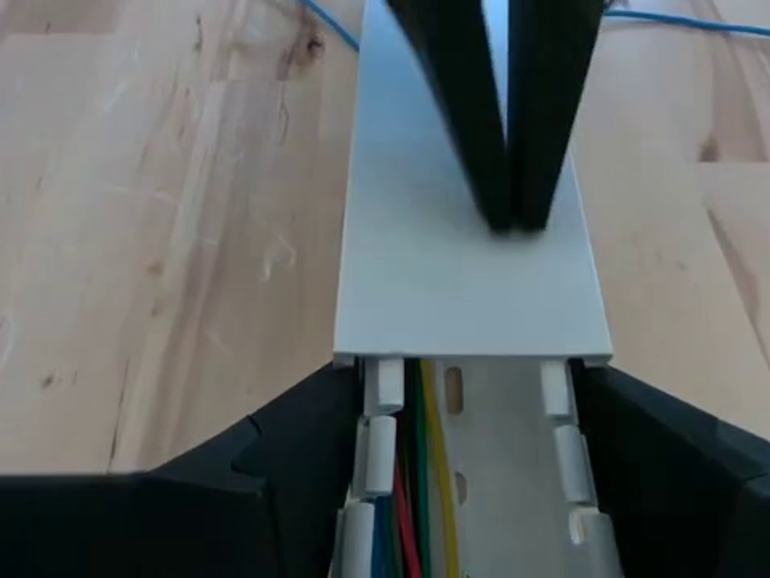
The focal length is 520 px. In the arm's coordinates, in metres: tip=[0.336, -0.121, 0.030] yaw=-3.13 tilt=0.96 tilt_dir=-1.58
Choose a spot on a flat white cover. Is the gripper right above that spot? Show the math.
Flat white cover: pixel (443, 275)
Where the gripper would land: (463, 385)
Gap right in the picture ≈ -0.005 m
Gap up in the picture ≈ 0.018 m
Picture right, in the arm's axes = (cos(yaw), sin(yaw)) = (cos(-3.13), sin(-3.13)) = (-1.000, -0.012)
Picture up, in the arm's axes = (-sin(yaw), cos(yaw)) = (0.012, -1.000)
Move = gap right × picture right + gap up × picture up = -0.005 × (-1.000, -0.012) + 0.018 × (0.012, -1.000) = (0.005, -0.018) m
Target = tip + move = (0.336, -0.121) + (0.005, -0.018) = (0.341, -0.139) m
Length of the move = √(0.005² + (-0.018)²) = 0.019 m
Lined up (within 0.02 m)? 0.019 < 0.02, so yes
